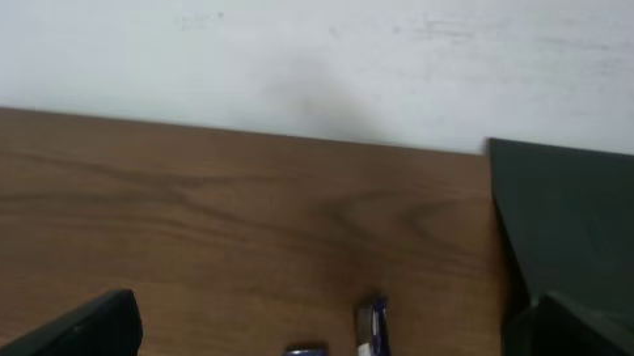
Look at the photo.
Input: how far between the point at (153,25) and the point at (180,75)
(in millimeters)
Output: 70
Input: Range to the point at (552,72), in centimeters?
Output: 44.6
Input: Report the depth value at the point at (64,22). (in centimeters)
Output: 49.4
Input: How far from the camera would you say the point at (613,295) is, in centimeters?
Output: 34.3
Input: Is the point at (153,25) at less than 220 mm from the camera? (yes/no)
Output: no
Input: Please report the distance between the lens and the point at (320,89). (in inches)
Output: 20.3
